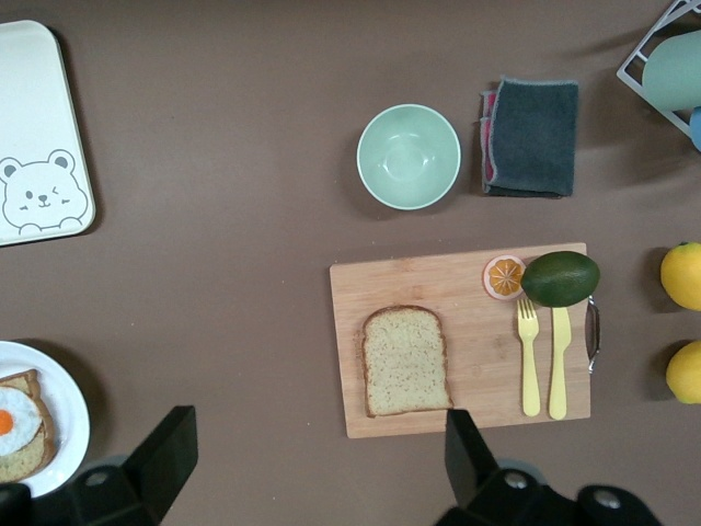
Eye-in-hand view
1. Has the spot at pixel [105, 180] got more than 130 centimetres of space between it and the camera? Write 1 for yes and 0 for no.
0
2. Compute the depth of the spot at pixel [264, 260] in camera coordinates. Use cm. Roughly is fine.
about 56 centimetres
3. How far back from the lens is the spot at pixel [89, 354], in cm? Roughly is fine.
about 58 centimetres
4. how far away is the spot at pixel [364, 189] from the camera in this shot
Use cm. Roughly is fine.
about 55 centimetres
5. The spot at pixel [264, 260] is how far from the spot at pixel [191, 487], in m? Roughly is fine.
about 0.35 metres
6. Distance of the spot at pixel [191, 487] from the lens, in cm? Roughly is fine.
about 60 centimetres
